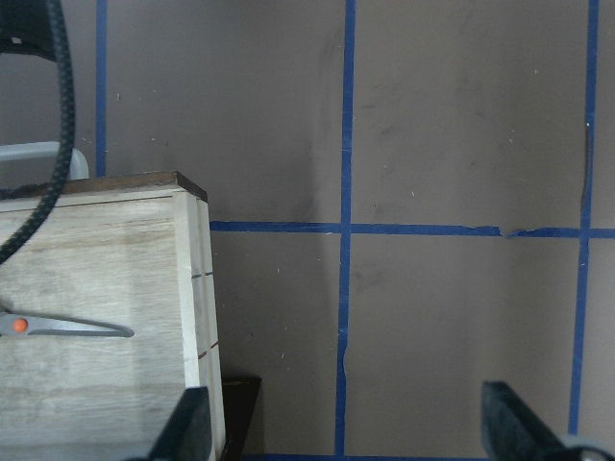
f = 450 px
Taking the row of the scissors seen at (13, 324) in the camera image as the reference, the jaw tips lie below it.
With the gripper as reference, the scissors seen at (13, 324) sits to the left.
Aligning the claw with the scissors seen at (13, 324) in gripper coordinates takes 23.4 cm left and 2.8 cm down.
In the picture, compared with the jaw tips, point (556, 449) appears lower.
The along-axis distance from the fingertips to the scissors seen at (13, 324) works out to 16.6 cm.
